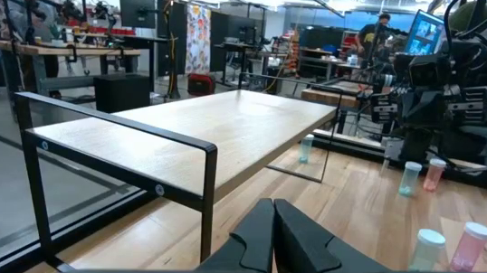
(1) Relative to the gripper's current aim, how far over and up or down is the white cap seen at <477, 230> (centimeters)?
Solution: Right 25.0 cm, then down 13.3 cm
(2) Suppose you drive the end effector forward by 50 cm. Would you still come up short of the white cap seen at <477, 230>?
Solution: No
